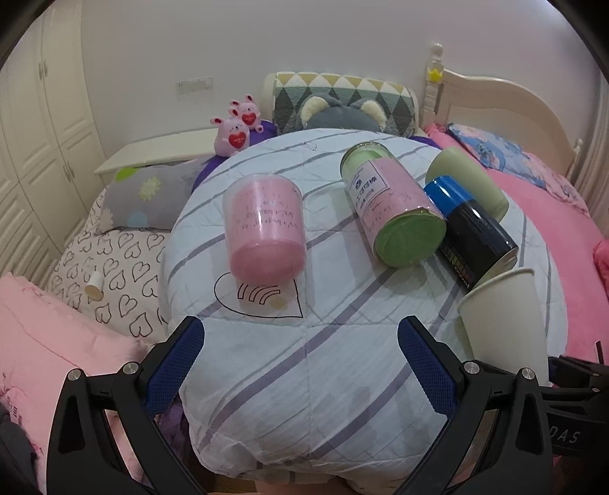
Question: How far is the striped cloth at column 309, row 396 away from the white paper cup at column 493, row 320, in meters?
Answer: 0.129m

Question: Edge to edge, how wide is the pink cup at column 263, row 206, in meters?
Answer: 0.055m

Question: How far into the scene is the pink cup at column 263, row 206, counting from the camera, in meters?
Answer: 0.159m

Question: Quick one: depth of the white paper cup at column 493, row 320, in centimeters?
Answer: 11.0cm

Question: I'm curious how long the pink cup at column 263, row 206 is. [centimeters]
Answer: 8.5cm

